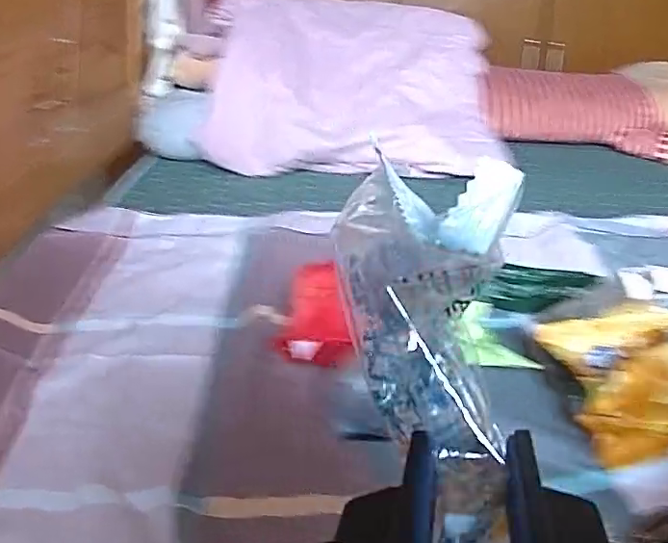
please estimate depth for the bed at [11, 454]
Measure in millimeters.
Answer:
356 millimeters.
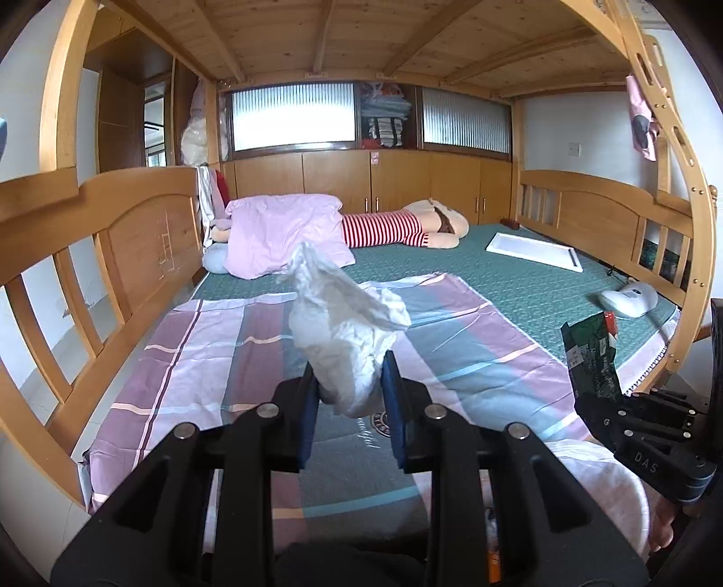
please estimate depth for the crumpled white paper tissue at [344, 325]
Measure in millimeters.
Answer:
107 millimeters.
